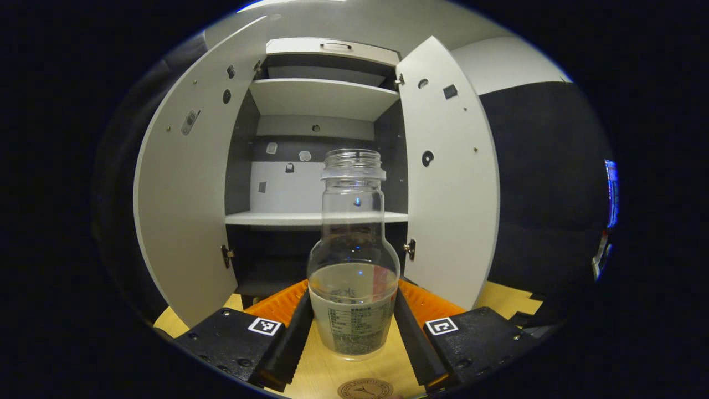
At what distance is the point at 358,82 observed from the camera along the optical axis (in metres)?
0.585

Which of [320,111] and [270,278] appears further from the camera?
[320,111]

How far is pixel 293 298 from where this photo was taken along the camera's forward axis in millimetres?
104

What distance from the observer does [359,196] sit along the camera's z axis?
100 millimetres

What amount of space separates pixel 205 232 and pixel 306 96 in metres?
0.534

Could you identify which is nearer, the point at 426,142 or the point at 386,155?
the point at 426,142

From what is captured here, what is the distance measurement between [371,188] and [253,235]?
0.613 metres

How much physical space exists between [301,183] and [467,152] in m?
0.538

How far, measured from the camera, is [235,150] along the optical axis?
0.377 m

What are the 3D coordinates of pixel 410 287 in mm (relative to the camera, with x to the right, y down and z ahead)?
(44, 75, 118)

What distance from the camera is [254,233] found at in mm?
572

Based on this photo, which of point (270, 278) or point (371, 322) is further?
point (270, 278)

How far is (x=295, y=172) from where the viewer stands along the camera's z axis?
0.614 metres

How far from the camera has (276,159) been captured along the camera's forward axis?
1.942 feet

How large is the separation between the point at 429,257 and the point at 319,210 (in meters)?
0.427

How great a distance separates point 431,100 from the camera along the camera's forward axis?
1.060 ft

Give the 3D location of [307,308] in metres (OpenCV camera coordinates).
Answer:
(-0.032, 0.084, 0.101)
